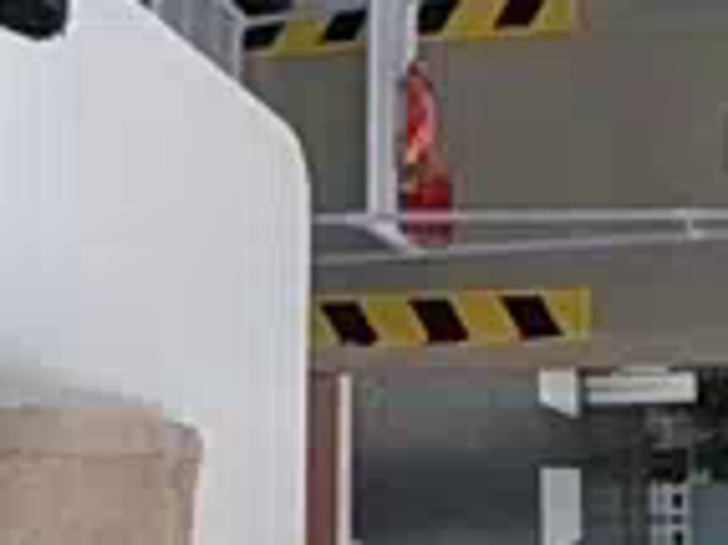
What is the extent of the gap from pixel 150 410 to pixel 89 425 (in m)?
0.091

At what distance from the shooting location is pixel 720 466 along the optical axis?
14069mm

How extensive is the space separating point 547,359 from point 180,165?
211.8 cm

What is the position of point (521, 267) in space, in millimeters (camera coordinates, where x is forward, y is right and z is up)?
(2166, 315, 9)

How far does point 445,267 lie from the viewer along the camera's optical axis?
7.255 ft

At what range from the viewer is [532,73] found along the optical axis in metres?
2.247

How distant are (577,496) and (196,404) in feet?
26.370

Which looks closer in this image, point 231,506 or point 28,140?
point 28,140

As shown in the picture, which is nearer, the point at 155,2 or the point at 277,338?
the point at 277,338

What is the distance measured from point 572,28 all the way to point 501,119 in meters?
0.238

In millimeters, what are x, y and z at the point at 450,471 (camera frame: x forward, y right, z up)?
(4455, 359, -810)

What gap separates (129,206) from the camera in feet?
1.482

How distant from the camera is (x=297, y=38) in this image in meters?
2.411

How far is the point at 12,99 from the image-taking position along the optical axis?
1.259 feet

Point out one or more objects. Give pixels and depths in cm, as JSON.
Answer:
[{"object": "towel", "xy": [43, 532], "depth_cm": 34.6}]

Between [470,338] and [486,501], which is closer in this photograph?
[470,338]

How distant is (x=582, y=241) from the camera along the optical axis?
6.707 feet

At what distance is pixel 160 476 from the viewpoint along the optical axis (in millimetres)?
425
